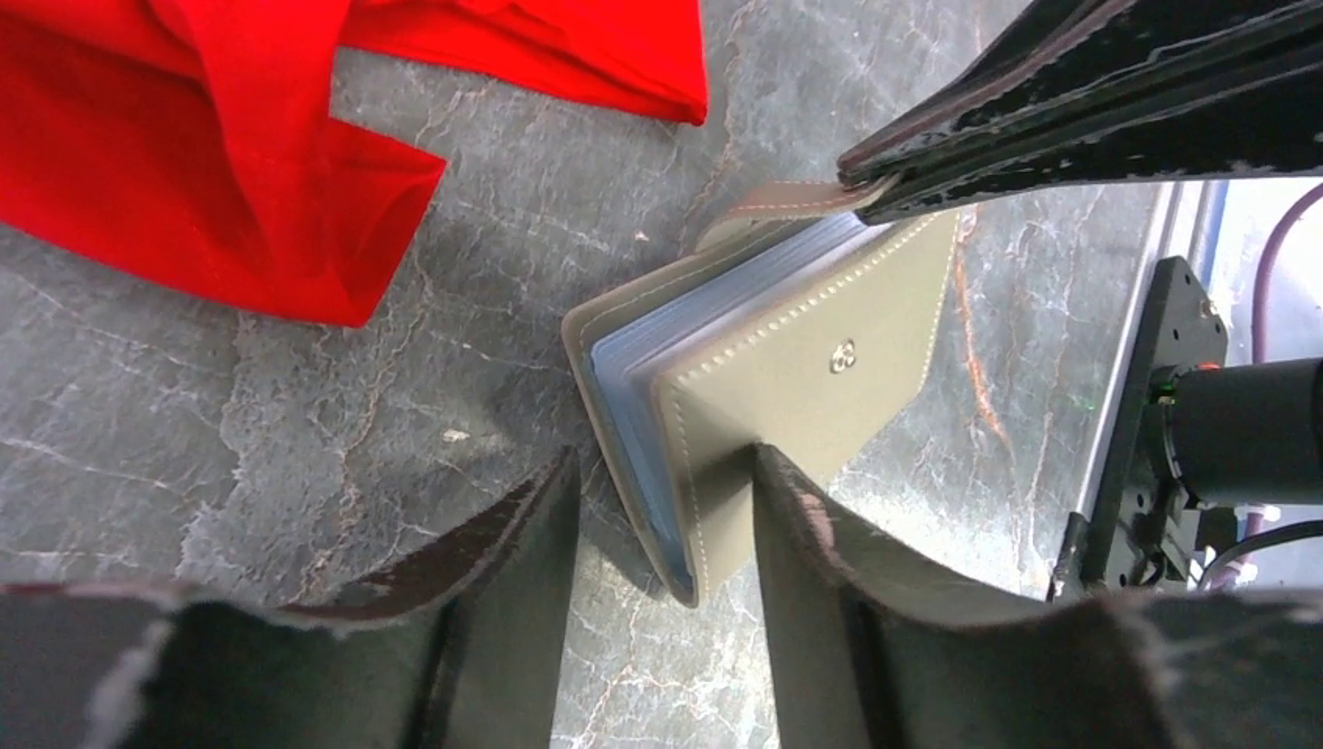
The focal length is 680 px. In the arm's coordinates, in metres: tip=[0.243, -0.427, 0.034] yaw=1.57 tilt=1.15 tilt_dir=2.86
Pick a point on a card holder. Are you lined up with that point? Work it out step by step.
Card holder: pixel (813, 376)
Spot straight below the gripper: (663, 460)
Offset right in the image ~ 0.030 m
Offset up in the image ~ 0.018 m
Image right, in the arm's axes = (cos(yaw), sin(yaw)) = (cos(1.57), sin(1.57)) = (0.001, 1.000)
Image up, in the arm's axes = (-sin(yaw), cos(yaw)) = (-1.000, 0.001)
Move = offset right * image right + offset up * image up = 0.030 * (0.001, 1.000) + 0.018 * (-1.000, 0.001) = (-0.018, 0.030) m
New position = tip + move = (0.243, -0.427) + (-0.018, 0.030) = (0.225, -0.397) m
Distance to move = sqrt((-0.018)**2 + 0.030**2) = 0.035 m
Lined up (within 0.02 m)? 0.035 >= 0.02, so no
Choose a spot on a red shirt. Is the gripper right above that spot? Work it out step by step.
Red shirt: pixel (236, 156)
Spot straight below the gripper: (663, 460)
Offset right in the image ~ -0.083 m
Offset up in the image ~ 0.038 m
Image right, in the arm's axes = (cos(yaw), sin(yaw)) = (cos(1.57), sin(1.57)) = (0.001, 1.000)
Image up, in the arm's axes = (-sin(yaw), cos(yaw)) = (-1.000, 0.001)
Move = offset right * image right + offset up * image up = -0.083 * (0.001, 1.000) + 0.038 * (-1.000, 0.001) = (-0.038, -0.083) m
New position = tip + move = (0.243, -0.427) + (-0.038, -0.083) = (0.205, -0.510) m
Distance to move = sqrt((-0.038)**2 + (-0.083)**2) = 0.091 m
Lined up (within 0.02 m)? 0.091 >= 0.02, so no
